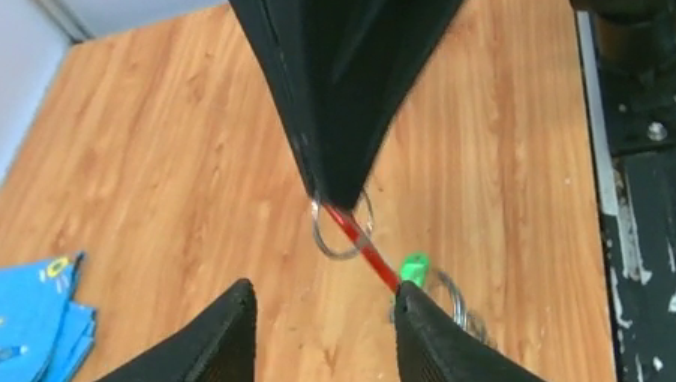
i need the depth for the surface at 135,274
A. 1.281 meters
B. 0.637 meters
C. 5.171 meters
D. 2.573 meters

B.

I'm checking: the surface at 83,367 further than 0.4 meters from the camera?
A. No
B. Yes

B.

How far is the surface at 474,210 from me, looking through this camera?
A. 1.969 meters
B. 0.531 meters
C. 1.022 meters
D. 0.275 meters

B.

Give me the range from the camera to the surface at 466,379.
A. 0.087 meters
B. 0.186 meters
C. 0.397 meters
D. 0.847 meters

A.

Which one's further back, the surface at 619,354 or the surface at 152,104?
A. the surface at 152,104
B. the surface at 619,354

A.

